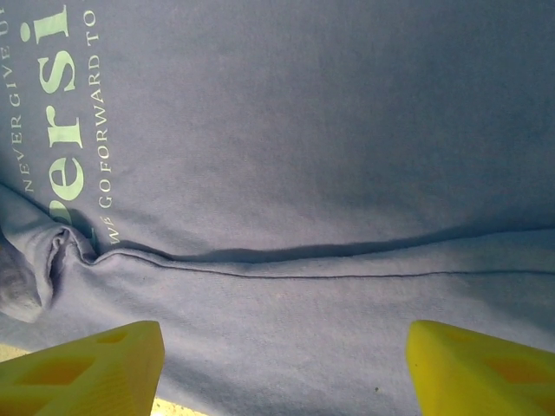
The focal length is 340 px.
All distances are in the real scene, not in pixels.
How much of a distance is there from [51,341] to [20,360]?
0.22 meters

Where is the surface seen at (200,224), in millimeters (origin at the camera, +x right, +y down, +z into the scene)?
(-36, 6, 159)

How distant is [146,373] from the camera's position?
3.31 inches

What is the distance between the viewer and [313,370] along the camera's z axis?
145 millimetres

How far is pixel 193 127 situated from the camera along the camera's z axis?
150 mm

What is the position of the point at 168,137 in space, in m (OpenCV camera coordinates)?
(-0.051, -0.035, 0.158)

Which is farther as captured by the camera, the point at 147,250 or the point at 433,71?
the point at 147,250

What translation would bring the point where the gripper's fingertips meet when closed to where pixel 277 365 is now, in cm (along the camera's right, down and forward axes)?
(-0.2, 3.5, 5.9)

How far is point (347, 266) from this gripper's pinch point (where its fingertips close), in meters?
0.04

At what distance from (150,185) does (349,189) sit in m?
0.10

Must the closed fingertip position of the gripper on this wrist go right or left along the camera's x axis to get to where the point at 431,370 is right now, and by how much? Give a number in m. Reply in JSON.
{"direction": "right", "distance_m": 0.035}

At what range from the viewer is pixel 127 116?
168 millimetres

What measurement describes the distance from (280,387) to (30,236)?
0.611 ft

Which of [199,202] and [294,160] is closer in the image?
[294,160]

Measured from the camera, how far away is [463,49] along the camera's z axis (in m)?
0.10

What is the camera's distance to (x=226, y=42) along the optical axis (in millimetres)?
135

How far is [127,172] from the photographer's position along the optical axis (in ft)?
0.58

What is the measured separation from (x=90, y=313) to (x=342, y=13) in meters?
0.22

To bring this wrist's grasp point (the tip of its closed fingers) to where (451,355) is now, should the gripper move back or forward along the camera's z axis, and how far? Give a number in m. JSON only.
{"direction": "back", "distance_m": 0.023}

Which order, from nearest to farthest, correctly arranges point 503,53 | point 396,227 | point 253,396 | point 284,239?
1. point 503,53
2. point 396,227
3. point 284,239
4. point 253,396

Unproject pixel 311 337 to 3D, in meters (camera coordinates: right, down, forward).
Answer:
(0.014, 0.053, 0.142)

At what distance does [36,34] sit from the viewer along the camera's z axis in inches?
7.55

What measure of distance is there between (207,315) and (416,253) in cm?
10.5

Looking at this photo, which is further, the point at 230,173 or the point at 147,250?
the point at 147,250

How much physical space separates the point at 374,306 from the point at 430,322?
0.04 metres

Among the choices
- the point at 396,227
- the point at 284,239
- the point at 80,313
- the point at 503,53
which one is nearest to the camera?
the point at 503,53

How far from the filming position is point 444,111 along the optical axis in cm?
10.4
